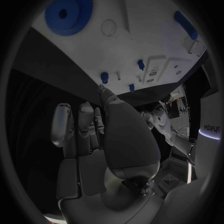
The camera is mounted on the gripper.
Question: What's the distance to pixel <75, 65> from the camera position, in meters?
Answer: 0.121 m

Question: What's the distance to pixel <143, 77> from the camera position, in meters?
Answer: 0.193 m

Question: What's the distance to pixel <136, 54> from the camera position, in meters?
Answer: 0.115 m

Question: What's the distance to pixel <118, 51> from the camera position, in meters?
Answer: 0.108 m

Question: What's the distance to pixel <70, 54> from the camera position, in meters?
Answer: 0.092 m

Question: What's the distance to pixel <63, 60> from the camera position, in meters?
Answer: 0.098 m

